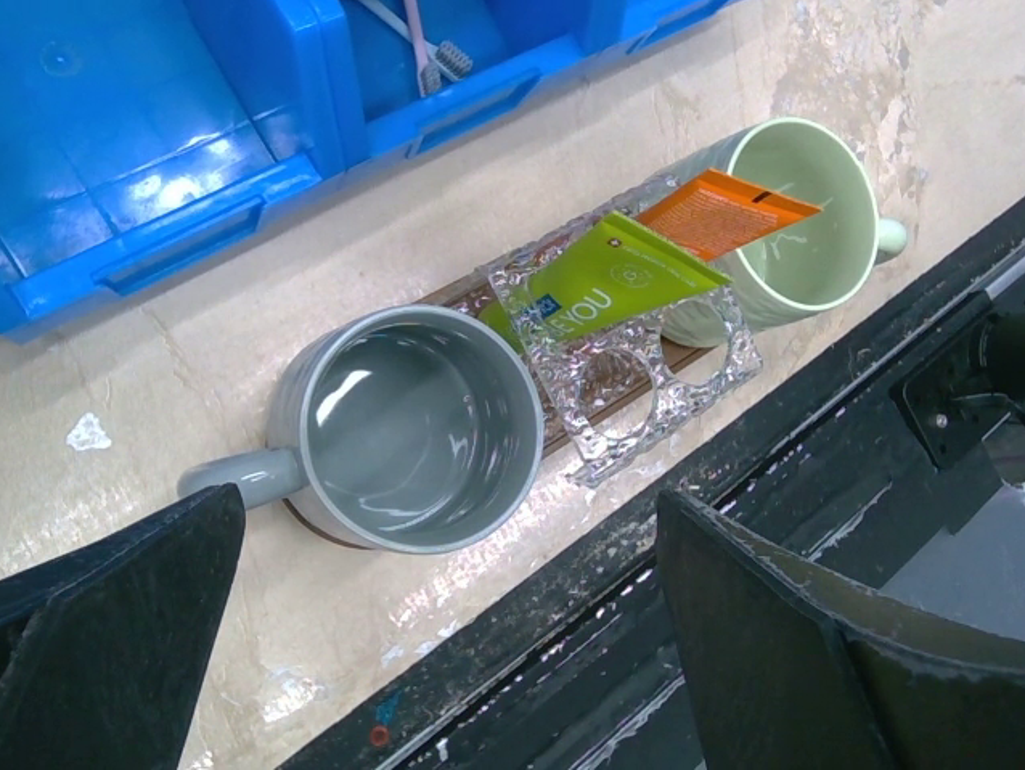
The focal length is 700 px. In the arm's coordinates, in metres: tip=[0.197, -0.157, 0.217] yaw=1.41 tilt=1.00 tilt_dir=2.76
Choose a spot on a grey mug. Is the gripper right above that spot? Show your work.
Grey mug: at (399, 460)
Where the gripper would land: (340, 486)
Gap right in the image ~ 0.027 m
Gap up in the image ~ 0.011 m
Image right, in the arm's axes = (cos(yaw), sin(yaw)) = (cos(1.41), sin(1.41)) = (0.160, 0.987)
Image up, in the arm's axes = (-sin(yaw), cos(yaw)) = (-0.987, 0.160)
Move = gap right * image right + gap up * image up = 0.027 * (0.160, 0.987) + 0.011 * (-0.987, 0.160) = (-0.007, 0.028) m
Goal = tip + move = (0.197, -0.157) + (-0.007, 0.028) = (0.190, -0.129) m
Distance to move = sqrt((-0.007)**2 + 0.028**2) = 0.029 m
Lined up (within 0.02 m)? 0.029 >= 0.02, so no
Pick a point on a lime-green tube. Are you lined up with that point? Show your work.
Lime-green tube: at (625, 272)
Where the gripper would land: (340, 486)
Gap right in the image ~ 0.075 m
Gap up in the image ~ 0.072 m
Image right, in the arm's axes = (cos(yaw), sin(yaw)) = (cos(1.41), sin(1.41)) = (0.160, 0.987)
Image up, in the arm's axes = (-sin(yaw), cos(yaw)) = (-0.987, 0.160)
Move = gap right * image right + gap up * image up = 0.075 * (0.160, 0.987) + 0.072 * (-0.987, 0.160) = (-0.059, 0.086) m
Goal = tip + move = (0.197, -0.157) + (-0.059, 0.086) = (0.138, -0.071) m
Distance to move = sqrt((-0.059)**2 + 0.086**2) = 0.104 m
Lined up (within 0.02 m)? 0.104 >= 0.02, so no
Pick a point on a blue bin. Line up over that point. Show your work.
Blue bin: at (73, 139)
Where the gripper would land: (340, 486)
Gap right in the image ~ -0.123 m
Gap up in the image ~ 0.157 m
Image right, in the arm's axes = (cos(yaw), sin(yaw)) = (cos(1.41), sin(1.41)) = (0.160, 0.987)
Image up, in the arm's axes = (-sin(yaw), cos(yaw)) = (-0.987, 0.160)
Move = gap right * image right + gap up * image up = -0.123 * (0.160, 0.987) + 0.157 * (-0.987, 0.160) = (-0.175, -0.096) m
Goal = tip + move = (0.197, -0.157) + (-0.175, -0.096) = (0.022, -0.253) m
Distance to move = sqrt((-0.175)**2 + (-0.096)**2) = 0.200 m
Already lined up (within 0.02 m)? 0.200 >= 0.02, so no
